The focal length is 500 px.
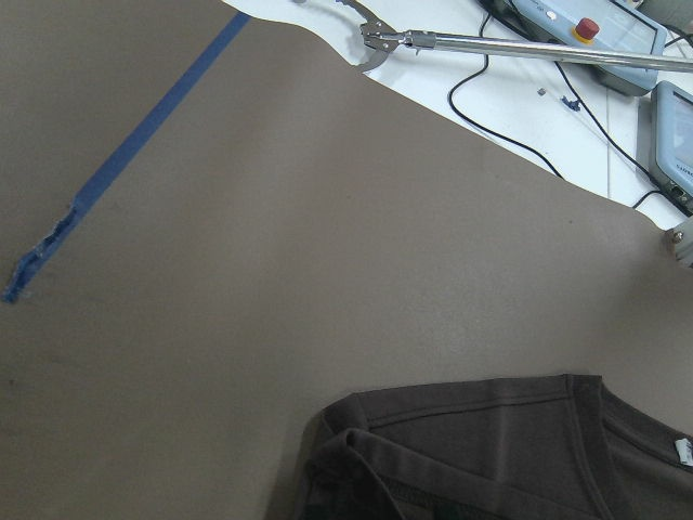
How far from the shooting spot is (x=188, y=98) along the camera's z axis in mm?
307

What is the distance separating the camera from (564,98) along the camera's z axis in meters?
0.663

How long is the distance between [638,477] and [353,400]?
0.561 ft

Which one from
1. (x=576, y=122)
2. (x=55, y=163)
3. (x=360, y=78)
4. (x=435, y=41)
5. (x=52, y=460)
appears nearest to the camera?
(x=52, y=460)

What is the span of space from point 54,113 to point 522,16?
2.072ft

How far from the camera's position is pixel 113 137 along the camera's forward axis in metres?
0.276

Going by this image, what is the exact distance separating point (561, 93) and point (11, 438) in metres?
0.692

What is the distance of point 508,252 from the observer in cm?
33.4

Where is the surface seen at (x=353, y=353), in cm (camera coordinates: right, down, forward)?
(0.3, 4.7, 26.0)

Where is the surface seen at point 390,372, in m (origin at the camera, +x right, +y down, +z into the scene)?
(0.023, 0.057, 0.262)

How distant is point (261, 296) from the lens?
0.259m

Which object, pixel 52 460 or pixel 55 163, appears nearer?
pixel 52 460

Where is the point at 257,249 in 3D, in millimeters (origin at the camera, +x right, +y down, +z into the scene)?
(-48, -7, 271)

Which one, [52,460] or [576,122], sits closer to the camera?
[52,460]

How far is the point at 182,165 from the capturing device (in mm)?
282

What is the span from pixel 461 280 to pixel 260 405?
14.5 cm

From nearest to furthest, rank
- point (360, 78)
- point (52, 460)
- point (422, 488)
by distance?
point (52, 460) → point (422, 488) → point (360, 78)

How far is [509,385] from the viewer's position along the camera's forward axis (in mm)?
282

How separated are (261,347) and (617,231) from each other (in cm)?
29.0

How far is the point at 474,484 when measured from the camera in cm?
24.5

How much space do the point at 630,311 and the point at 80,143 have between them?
0.358 m

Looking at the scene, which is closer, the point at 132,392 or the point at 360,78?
the point at 132,392

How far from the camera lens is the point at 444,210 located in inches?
13.13
